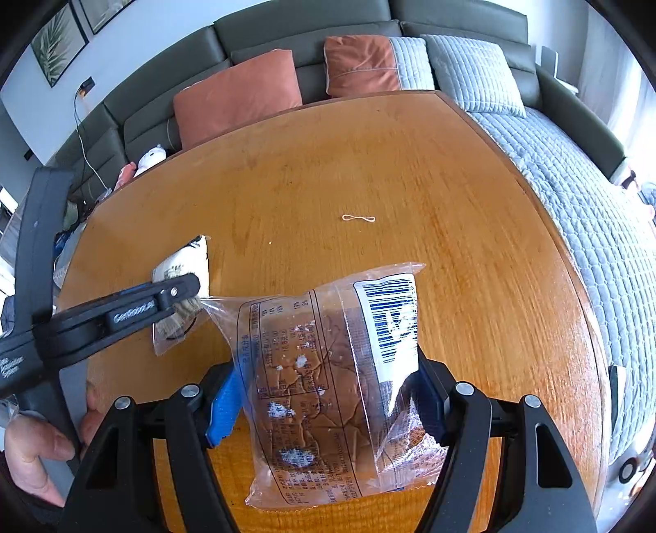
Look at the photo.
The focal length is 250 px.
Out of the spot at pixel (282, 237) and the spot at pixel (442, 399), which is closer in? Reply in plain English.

It's the spot at pixel (442, 399).

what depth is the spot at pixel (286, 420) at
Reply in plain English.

8.3 cm, roughly.

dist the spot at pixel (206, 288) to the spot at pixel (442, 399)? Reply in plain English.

Close to 18.1 cm.

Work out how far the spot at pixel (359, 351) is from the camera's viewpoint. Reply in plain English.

About 8.8 cm.

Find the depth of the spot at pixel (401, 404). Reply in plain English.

About 8.4 cm from the camera.

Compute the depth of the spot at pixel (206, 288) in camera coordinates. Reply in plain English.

Its depth is about 18.6 cm.

